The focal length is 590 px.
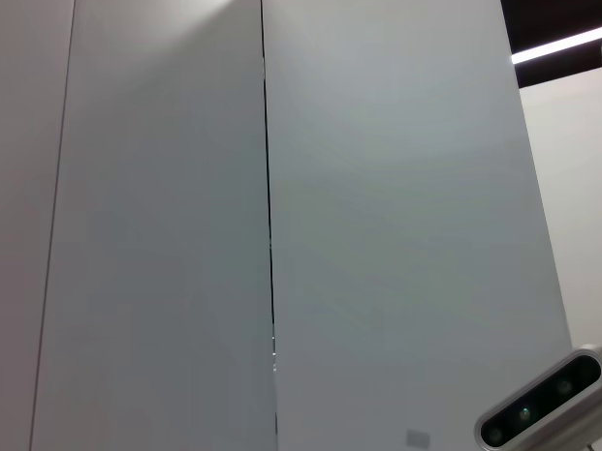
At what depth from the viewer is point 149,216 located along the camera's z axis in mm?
708

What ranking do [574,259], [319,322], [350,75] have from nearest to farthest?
[319,322], [350,75], [574,259]

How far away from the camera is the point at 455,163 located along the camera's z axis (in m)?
0.86

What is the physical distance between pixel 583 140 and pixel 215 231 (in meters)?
1.39

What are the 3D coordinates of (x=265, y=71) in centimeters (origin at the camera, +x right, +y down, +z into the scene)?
(-6.6, -28.4, 108.9)

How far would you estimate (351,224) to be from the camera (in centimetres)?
89.6

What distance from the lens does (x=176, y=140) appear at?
2.606 ft

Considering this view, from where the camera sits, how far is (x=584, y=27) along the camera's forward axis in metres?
2.95

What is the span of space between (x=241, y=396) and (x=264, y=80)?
571 millimetres

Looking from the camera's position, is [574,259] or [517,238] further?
[574,259]

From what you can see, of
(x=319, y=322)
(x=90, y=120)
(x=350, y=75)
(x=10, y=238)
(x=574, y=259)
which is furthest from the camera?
(x=574, y=259)

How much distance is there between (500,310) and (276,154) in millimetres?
448

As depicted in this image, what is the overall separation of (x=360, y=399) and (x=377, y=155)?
366 mm

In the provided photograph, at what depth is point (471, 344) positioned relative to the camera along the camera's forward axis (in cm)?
76.1

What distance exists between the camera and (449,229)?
0.83 m

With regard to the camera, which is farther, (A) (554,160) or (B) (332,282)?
(A) (554,160)

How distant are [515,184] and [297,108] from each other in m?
0.39

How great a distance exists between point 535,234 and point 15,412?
2.062 ft

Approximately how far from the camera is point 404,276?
83.0cm

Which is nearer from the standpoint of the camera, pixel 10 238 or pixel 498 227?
pixel 10 238

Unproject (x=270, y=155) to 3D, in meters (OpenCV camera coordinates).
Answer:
(-0.051, -0.120, 1.009)

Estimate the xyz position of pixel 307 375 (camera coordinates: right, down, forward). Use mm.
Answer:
(10, 214, 843)

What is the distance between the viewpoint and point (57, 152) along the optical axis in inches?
23.80
